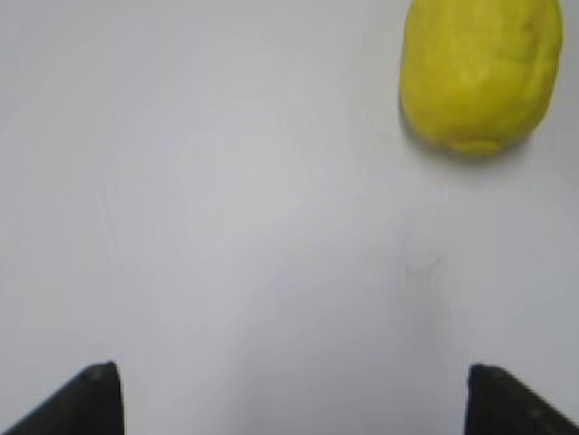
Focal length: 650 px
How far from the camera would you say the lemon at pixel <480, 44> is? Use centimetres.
Roughly 23.1 cm.
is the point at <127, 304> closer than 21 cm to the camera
no
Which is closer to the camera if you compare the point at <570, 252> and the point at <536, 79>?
I'd say the point at <536, 79>.
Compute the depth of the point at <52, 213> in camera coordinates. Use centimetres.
30.8 cm or so.
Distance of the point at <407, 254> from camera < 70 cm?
yes
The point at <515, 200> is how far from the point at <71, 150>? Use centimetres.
Looks like 20.4 cm.
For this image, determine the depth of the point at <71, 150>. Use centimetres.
About 30.9 cm.
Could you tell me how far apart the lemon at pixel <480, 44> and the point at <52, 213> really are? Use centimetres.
20.1 cm or so.
